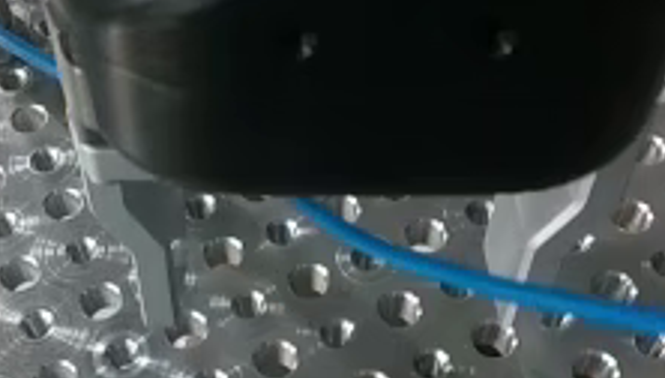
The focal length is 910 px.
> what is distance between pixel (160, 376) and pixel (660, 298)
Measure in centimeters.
The distance is about 10.5 centimeters.
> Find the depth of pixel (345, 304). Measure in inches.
About 7.5 inches from the camera.
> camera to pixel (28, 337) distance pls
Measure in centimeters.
Somewhere near 18.5 centimeters.
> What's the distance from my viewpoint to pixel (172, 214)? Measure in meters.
The depth is 0.151 meters.
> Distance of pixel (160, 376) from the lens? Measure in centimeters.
Estimated at 18.0 centimeters.
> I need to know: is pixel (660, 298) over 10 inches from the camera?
nope
